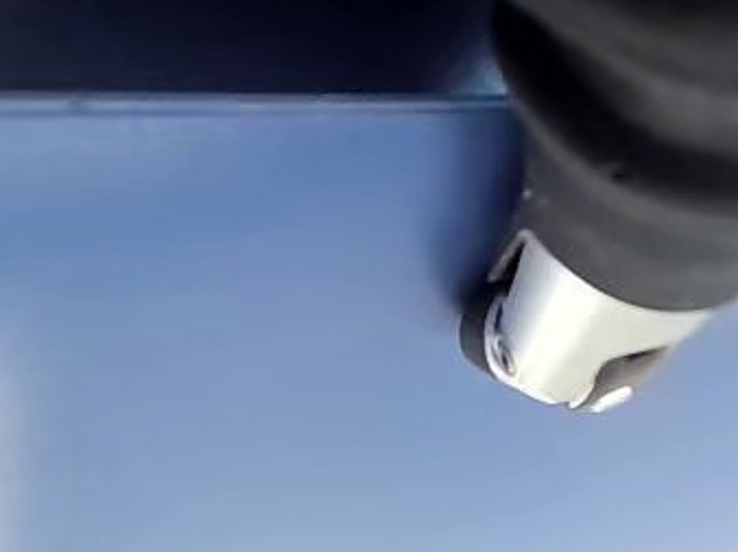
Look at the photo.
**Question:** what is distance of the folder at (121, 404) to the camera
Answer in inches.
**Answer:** About 3.9 inches.

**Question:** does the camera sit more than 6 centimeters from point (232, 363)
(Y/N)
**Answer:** Y

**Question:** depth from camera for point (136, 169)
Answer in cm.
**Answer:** It's about 7.0 centimeters away.

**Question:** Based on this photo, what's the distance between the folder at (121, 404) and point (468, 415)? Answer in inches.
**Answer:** That's roughly 2.5 inches.

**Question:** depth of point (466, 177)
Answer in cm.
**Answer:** That's 8.0 centimeters.

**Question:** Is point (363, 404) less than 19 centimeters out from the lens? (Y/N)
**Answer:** Y

